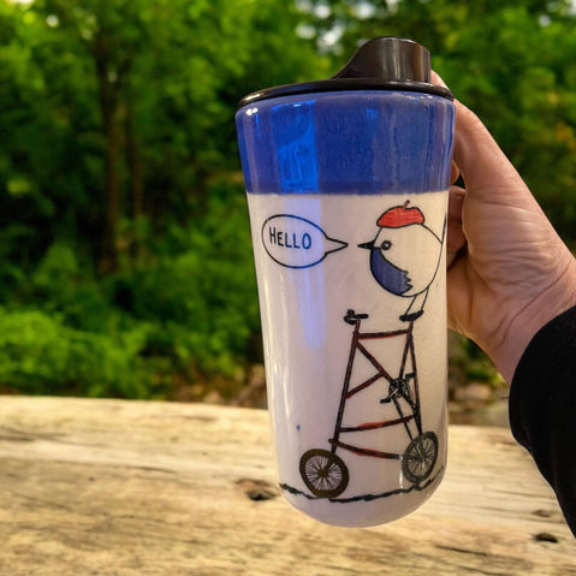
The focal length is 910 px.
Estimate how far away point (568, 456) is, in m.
0.389
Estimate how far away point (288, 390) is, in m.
0.390
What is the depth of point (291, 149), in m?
0.362
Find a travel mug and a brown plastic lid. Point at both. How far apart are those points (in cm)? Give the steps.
Travel mug: pixel (355, 279), depth: about 36.7 cm
Brown plastic lid: pixel (372, 72), depth: about 36.2 cm
Offset across the image: about 8.2 cm
Depth offset = 36.7 - 36.2 = 0.5 cm
Straight-line distance = sqrt(offset across the image^2 + depth offset^2) = sqrt(8.2^2 + 0.5^2) = 8.2 cm
